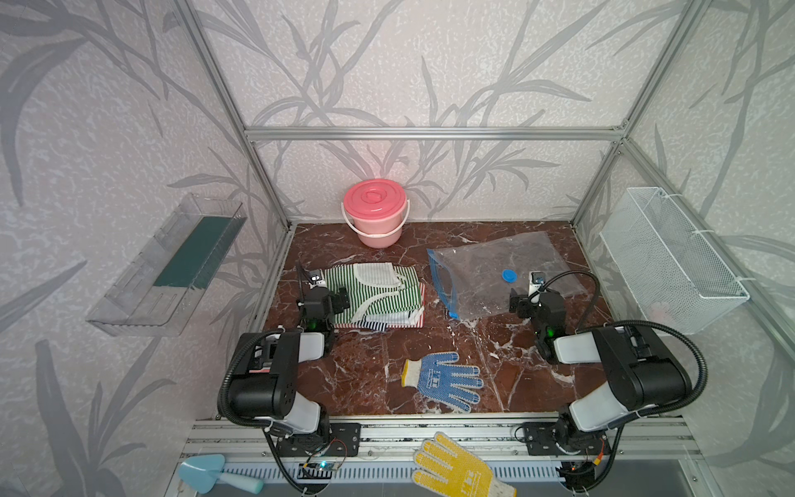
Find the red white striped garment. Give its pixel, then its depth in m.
(422, 290), 1.020 m
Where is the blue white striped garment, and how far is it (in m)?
(377, 322), 0.920 m
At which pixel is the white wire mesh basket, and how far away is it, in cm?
(686, 285), 62.3 cm
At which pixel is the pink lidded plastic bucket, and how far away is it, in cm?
(377, 210), 101.0 cm
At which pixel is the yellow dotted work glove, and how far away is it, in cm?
(453, 470), 70.4 cm
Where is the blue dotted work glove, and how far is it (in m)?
(434, 375), 0.848 m
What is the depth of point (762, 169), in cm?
60.2
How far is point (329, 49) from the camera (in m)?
0.800
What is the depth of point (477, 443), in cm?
74.7
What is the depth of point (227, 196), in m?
0.917
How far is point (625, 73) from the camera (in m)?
0.847
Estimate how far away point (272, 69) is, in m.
0.835
